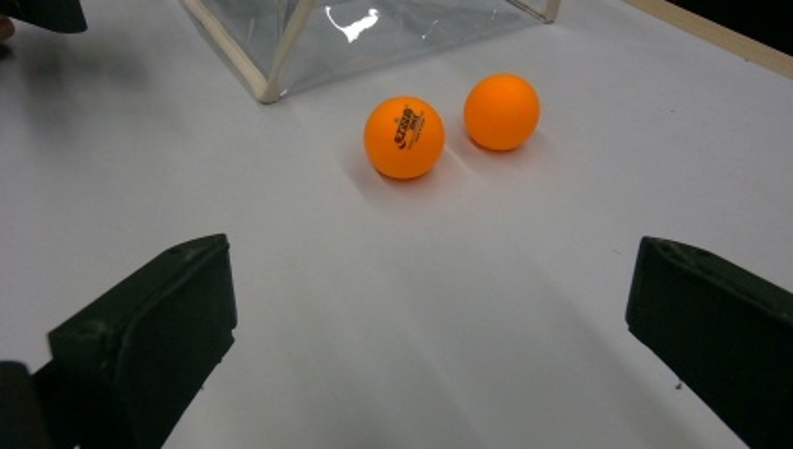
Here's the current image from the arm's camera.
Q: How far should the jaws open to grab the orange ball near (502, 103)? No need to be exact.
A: I'd say 38 millimetres.
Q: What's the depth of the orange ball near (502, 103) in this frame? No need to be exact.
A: That's 202 millimetres.
